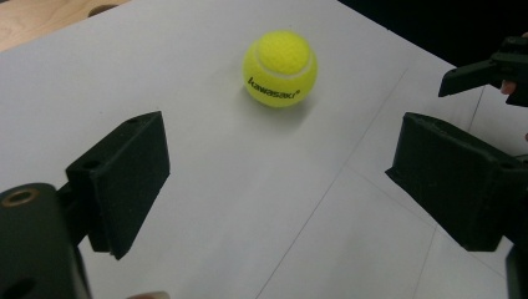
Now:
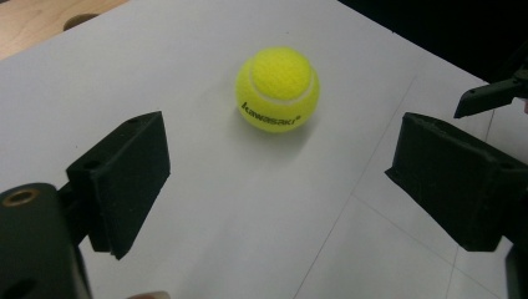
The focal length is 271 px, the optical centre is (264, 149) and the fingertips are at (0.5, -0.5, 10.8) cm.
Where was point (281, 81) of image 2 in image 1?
[283, 57]
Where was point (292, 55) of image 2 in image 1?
[293, 36]
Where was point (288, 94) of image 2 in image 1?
[289, 69]
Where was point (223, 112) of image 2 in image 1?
[230, 91]
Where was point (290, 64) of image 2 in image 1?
[292, 43]
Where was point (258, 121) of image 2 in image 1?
[262, 94]
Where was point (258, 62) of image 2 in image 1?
[263, 42]
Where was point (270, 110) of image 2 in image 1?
[273, 83]
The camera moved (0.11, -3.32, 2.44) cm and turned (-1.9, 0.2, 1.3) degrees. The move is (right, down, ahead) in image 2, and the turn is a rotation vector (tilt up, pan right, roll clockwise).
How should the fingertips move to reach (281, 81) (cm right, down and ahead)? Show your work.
In image 1: (283, 57)
Lens distortion: small
With the camera's turn undone = (283, 57) rotated by (1.9, -0.2, -1.3) degrees = (280, 46)
Parallax in y = 46 - 81 = -35 px
Pixels from centre = 46 - 149 = -103 px
Depth = (focal length * move down - pixels from centre * move ahead) / parallax = (271 * (-3.32) - (-103) * 2.44) / (-35) = (-899.72 - (-251.32)) / (-35) = -648.4 / (-35) = 18.5 cm
Right of the camera = (x - centre x) * depth / focal length = (281 - 264) * 18.5 / 271 = 1.2 cm
Down from the camera = (y - centre y) * depth / focal length = (81 - 149) * 18.5 / 271 = -4.6 cm
From the fingertips = (right, down, depth) - fingertips = (1.2, -4.6, 18.5) - (0.5, -0.5, 10.8) = (0.7, -4.1, 7.7) cm
Between the fingers? no
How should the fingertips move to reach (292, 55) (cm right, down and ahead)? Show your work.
In image 1: (293, 36)
Lens distortion: small
With the camera's turn undone = (293, 36) rotated by (1.9, -0.2, -1.3) degrees = (290, 25)
Parallax in y = 25 - 55 = -30 px
Pixels from centre = 25 - 149 = -124 px
Depth = (focal length * move down - pixels from centre * move ahead) / parallax = (271 * (-3.32) - (-124) * 2.44) / (-30) = (-899.72 - (-302.56)) / (-30) = -597.16 / (-30) = 19.9 cm
Right of the camera = (x - centre x) * depth / focal length = (292 - 264) * 19.9 / 271 = 2.1 cm
Down from the camera = (y - centre y) * depth / focal length = (55 - 149) * 19.9 / 271 = -6.9 cm
From the fingertips = (right, down, depth) - fingertips = (2.1, -6.9, 19.9) - (0.5, -0.5, 10.8) = (1.6, -6.4, 9.1) cm
Between the fingers? no
